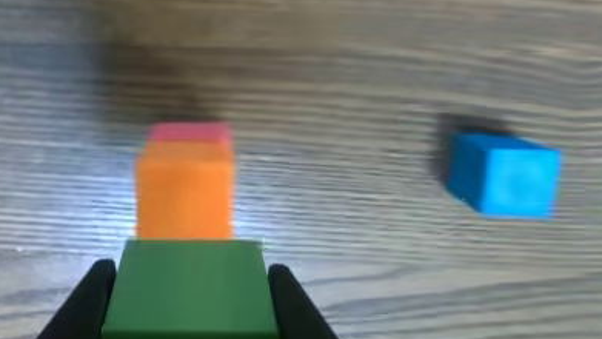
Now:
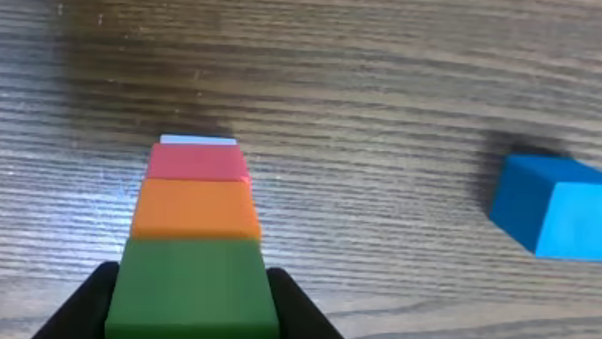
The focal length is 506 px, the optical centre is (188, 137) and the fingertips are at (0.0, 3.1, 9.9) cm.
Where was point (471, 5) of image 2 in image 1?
[414, 9]
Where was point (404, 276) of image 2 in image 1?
[377, 245]
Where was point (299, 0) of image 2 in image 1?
[273, 9]
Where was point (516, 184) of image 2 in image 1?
[465, 157]
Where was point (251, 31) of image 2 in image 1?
[235, 36]
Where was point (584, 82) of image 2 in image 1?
[515, 70]
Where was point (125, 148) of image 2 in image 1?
[134, 136]
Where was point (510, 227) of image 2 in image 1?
[466, 198]
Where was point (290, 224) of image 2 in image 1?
[277, 199]
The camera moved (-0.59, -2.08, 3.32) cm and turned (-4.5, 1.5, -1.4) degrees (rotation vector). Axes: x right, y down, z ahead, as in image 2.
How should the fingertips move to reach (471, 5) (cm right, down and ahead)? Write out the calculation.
In image 1: (414, 9)
Lens distortion: small
With the camera's turn undone = (414, 9) rotated by (4.5, -1.5, 1.4) degrees = (407, -27)
Parallax in x = 407 − 471 = -64 px
Pixels from centre = 407 − 188 = 219 px
Depth = (focal length × move right − pixels from centre × move ahead) / parallax = (506 × (-0.59) − 219 × 3.32) / (-64) = (-298.54 − 727.08) / (-64) = -1025.62 / (-64) = 16.0 cm
Right of the camera = (x − centre x) × depth / focal length = (471 − 188) × 16.0 / 506 = 8.9 cm
Down from the camera = (y − centre y) × depth / focal length = (5 − 137) × 16.0 / 506 = -4.2 cm
Offset = (right, down, depth) − fingertips = (8.9, -4.2, 16.0) − (0.0, 3.1, 9.9) = (8.9, -7.3, 6.1) cm
Between the fingers? no
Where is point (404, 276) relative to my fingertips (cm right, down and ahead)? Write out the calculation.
In image 1: (377, 245)
Lens distortion: small
With the camera's turn undone = (377, 245) rotated by (4.5, -1.5, 1.4) degrees = (357, 208)
Parallax in y = 208 − 276 = -68 px
Pixels from centre = 208 − 137 = 71 px
Depth = (focal length × move down − pixels from centre × move ahead) / parallax = (506 × (-2.08) − 71 × 3.32) / (-68) = (-1052.48 − 235.72) / (-68) = -1288.2 / (-68) = 18.9 cm
Right of the camera = (x − centre x) × depth / focal length = (404 − 188) × 18.9 / 506 = 8.1 cm
Down from the camera = (y − centre y) × depth / focal length = (276 − 137) × 18.9 / 506 = 5.2 cm
Offset = (right, down, depth) − fingertips = (8.1, 5.2, 18.9) − (0.0, 3.1, 9.9) = (8.1, 2.1, 9.0) cm
Between the fingers? no
